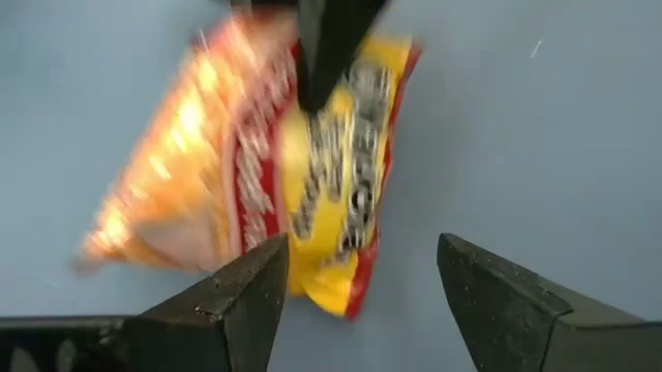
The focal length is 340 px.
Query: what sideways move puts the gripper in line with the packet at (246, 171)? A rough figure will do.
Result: Left 4 cm.
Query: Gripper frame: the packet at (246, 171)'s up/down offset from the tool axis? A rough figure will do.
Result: Up 2 cm.
